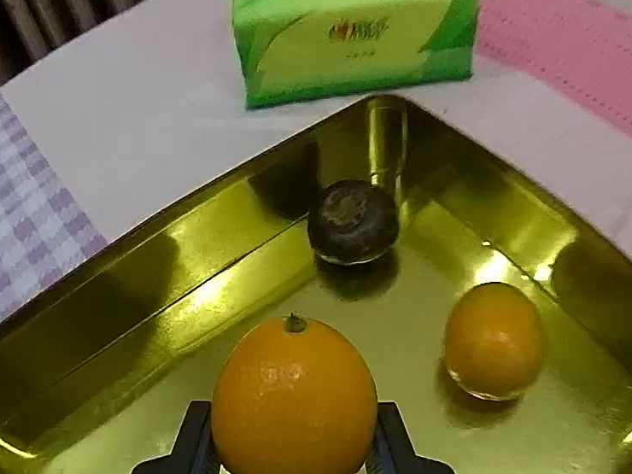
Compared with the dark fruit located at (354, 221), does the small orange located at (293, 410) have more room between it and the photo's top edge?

yes

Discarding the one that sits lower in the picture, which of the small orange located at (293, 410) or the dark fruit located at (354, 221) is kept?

the dark fruit

